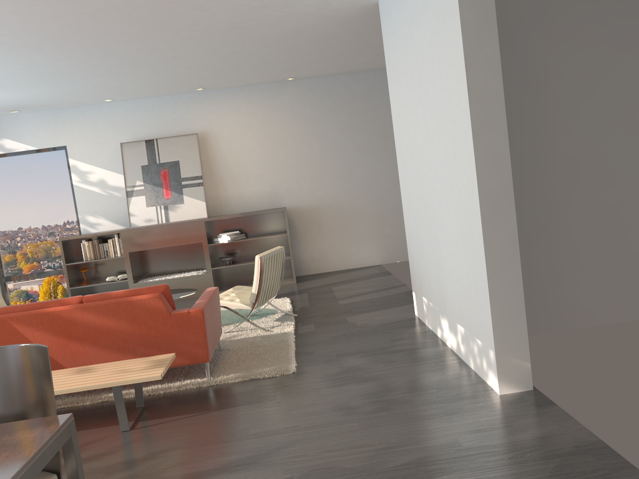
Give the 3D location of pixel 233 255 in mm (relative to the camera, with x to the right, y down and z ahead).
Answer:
(-1376, 333, 8872)

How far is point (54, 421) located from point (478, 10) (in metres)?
3.05

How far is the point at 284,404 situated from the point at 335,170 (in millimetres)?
5703

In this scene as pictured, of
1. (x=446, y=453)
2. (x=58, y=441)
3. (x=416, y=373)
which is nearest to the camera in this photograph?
(x=58, y=441)

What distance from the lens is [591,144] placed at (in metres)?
4.45

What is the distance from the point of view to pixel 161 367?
3.79m

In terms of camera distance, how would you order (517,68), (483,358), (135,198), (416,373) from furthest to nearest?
(135,198), (517,68), (416,373), (483,358)

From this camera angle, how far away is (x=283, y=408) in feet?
12.2

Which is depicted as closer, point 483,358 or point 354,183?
point 483,358

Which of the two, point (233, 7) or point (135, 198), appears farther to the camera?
point (135, 198)

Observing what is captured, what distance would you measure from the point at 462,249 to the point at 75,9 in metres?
3.65

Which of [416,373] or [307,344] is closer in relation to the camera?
[416,373]

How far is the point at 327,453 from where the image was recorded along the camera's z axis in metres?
3.03

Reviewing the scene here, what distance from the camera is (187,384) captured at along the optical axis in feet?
14.4

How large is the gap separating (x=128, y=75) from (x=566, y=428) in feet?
20.8

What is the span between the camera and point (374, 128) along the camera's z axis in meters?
9.00

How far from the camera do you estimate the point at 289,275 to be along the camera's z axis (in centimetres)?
896

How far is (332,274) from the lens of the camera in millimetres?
8827

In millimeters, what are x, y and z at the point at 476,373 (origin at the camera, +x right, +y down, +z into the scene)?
(1101, 977, 3882)

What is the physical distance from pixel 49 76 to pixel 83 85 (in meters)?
0.72

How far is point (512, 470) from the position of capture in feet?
8.60

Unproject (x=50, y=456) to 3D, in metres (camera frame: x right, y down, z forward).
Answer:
(-0.93, 0.77, 1.91)

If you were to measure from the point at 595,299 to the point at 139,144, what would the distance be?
22.3 feet
